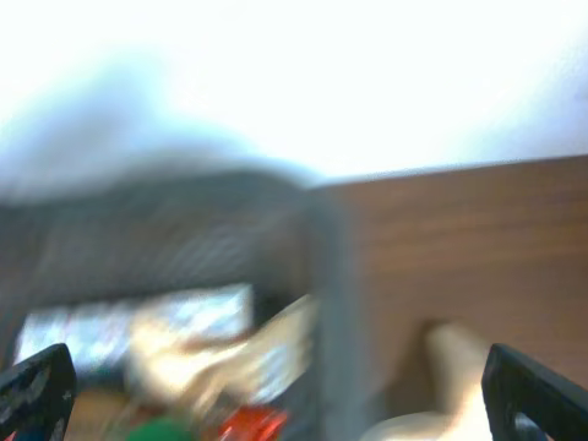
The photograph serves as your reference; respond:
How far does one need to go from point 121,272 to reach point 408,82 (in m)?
0.417

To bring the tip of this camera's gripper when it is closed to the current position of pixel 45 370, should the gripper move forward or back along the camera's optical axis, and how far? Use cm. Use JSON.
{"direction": "back", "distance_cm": 2.0}

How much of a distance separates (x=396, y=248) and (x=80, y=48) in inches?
17.35

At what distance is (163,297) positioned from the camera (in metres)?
0.444

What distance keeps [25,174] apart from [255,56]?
409mm

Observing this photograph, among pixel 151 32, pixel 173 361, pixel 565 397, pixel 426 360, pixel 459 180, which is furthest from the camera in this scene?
pixel 459 180

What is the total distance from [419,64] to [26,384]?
439mm

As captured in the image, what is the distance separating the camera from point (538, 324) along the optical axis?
0.486 metres

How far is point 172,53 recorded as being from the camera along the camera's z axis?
1.313 ft

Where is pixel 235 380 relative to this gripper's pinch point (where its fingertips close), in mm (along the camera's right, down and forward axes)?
(-59, 135, 324)

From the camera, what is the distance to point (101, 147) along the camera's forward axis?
52.9 cm

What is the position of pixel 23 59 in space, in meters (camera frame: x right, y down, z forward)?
(-0.279, -0.167, 0.399)

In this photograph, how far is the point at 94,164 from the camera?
1.842 ft

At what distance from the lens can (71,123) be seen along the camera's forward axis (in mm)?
483

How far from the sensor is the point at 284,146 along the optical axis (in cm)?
53.9

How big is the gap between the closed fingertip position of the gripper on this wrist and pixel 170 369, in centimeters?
36.1

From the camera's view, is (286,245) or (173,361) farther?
(286,245)

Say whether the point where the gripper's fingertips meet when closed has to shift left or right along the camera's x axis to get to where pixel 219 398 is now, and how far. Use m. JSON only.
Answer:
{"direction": "left", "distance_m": 0.077}

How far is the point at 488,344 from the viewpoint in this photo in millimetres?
483

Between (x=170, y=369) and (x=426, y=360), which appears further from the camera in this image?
(x=426, y=360)

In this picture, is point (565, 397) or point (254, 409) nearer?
point (565, 397)

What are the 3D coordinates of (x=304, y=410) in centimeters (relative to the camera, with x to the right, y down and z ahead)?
(1.2, 21.5, 44.8)

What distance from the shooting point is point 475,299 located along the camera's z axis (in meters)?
0.506

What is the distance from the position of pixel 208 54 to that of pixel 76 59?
0.138m

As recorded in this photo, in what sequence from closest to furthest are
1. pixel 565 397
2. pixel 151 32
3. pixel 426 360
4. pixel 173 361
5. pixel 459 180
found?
pixel 565 397 → pixel 151 32 → pixel 173 361 → pixel 426 360 → pixel 459 180

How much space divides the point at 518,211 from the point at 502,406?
53.7cm

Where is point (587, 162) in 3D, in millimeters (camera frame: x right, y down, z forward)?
(417, -83, 571)
